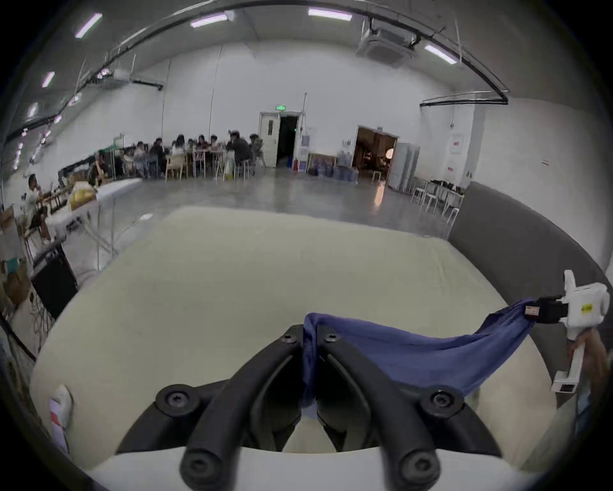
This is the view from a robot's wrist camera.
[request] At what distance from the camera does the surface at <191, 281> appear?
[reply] 523 mm
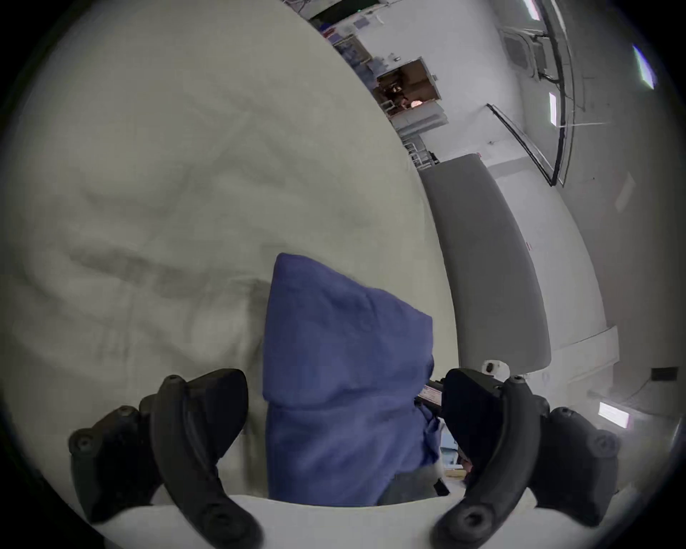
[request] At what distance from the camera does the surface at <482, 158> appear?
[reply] 5809 mm
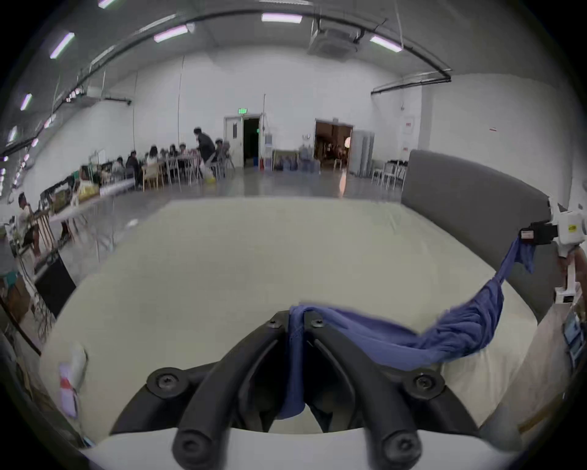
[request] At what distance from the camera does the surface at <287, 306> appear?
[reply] 438 mm
